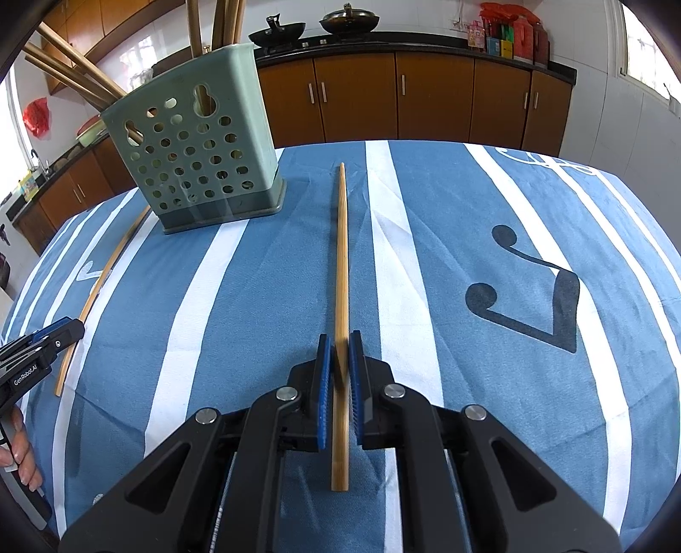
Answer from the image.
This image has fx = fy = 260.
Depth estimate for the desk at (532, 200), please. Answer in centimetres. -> Roughly 20.4cm
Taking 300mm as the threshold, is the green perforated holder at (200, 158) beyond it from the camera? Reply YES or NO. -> NO
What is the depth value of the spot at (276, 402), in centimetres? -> Roughly 6.8cm
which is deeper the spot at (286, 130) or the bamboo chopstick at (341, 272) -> The spot at (286, 130)
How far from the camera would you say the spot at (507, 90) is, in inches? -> Roughly 36.6in
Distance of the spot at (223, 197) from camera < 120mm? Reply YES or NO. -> NO
